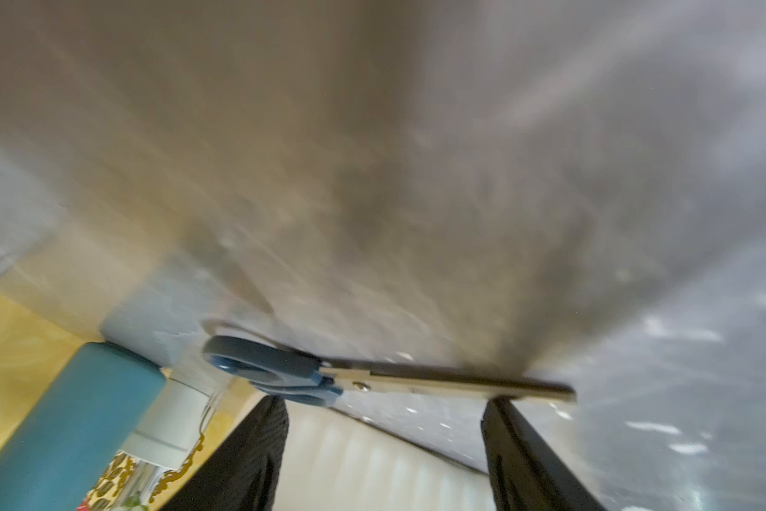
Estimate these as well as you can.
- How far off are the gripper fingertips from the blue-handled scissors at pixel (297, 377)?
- Approx. 2.4 inches
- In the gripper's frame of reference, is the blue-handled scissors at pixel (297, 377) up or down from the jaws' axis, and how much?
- Down 1.1 inches
